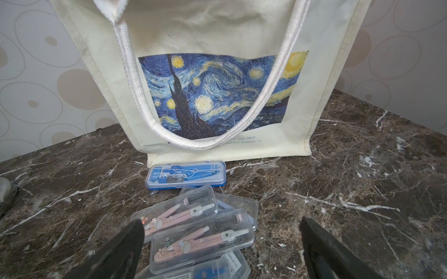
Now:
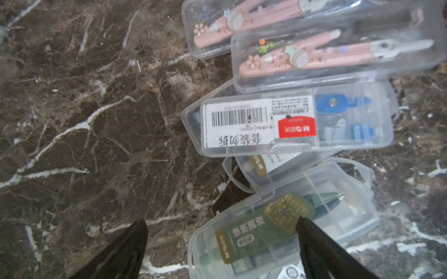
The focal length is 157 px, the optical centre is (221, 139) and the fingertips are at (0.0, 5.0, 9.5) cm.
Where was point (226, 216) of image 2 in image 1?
out of view
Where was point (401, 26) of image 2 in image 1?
[234, 223]
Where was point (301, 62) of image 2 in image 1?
[186, 250]
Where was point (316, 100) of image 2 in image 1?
[194, 275]
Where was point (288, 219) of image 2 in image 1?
out of view
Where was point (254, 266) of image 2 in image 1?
out of view
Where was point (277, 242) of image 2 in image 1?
out of view
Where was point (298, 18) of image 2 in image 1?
[189, 219]
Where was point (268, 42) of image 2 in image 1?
[170, 239]
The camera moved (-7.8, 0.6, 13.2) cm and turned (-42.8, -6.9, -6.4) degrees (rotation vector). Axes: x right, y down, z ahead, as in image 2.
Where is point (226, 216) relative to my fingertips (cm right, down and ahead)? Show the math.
Match in image 1: out of view, so can't triangulate
Depth ≈ 12.2 cm
Right of the camera ≈ 0.3 cm
Down from the camera ≈ 5.7 cm
Offset = (right, down, depth) - fingertips = (0.3, 5.7, 12.2) - (0.0, 5.0, 9.5) = (0.3, 0.7, 2.7) cm
Between the fingers? no
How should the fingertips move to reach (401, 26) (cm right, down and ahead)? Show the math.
Match in image 1: (234, 223)
Lens distortion: small
With the camera's turn undone = (234, 223) rotated by (42.8, 6.9, 6.4) degrees = (250, 100)
Disparity in x = 250 - 401 = -151 px
Pixels from centre = 250 - 221 = 29 px
Depth = (focal length × move right - pixels from centre × move ahead) / disparity = (157 × (-7.8) - 29 × 13.2) / (-151) = (-1224.6 - 382.8) / (-151) = -1607.4 / (-151) = 10.6 cm
Right of the camera ≈ 12.2 cm
Down from the camera ≈ -7.2 cm
Offset = (right, down, depth) - fingertips = (12.2, -7.2, 10.6) - (0.0, 5.0, 9.5) = (12.2, -12.2, 1.1) cm
Between the fingers? no
